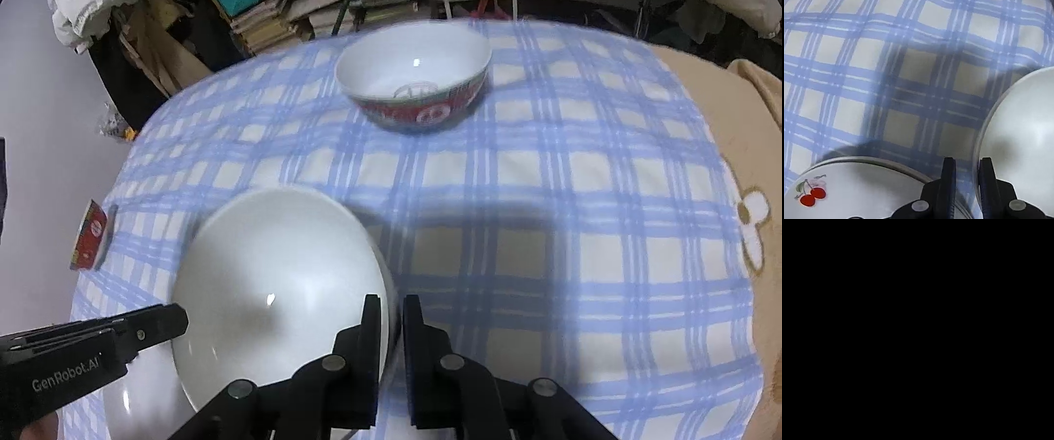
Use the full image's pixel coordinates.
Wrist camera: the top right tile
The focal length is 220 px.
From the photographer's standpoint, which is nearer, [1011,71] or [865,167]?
[865,167]

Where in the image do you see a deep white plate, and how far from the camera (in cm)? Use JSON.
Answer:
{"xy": [1053, 137], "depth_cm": 14.7}

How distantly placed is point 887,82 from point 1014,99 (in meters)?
0.109

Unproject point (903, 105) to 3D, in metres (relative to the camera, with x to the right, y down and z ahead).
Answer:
(-0.014, -0.003, 0.187)

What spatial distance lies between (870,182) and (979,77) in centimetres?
12.8

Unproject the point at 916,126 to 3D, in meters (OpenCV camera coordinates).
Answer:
(-0.003, 0.015, 0.184)

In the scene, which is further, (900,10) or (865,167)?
(900,10)

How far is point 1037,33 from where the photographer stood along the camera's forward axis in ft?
0.606

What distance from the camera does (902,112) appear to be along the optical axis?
0.187 meters

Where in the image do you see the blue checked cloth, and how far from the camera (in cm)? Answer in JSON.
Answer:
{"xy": [885, 15], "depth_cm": 19.9}

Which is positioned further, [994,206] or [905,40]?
[905,40]

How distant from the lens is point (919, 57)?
19.2 centimetres

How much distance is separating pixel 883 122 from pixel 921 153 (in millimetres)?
42

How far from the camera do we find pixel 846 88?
0.632ft

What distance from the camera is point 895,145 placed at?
0.184m

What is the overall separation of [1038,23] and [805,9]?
0.893 feet

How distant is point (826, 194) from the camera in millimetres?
166

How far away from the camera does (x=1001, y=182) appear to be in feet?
0.298

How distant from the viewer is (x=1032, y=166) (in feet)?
0.485
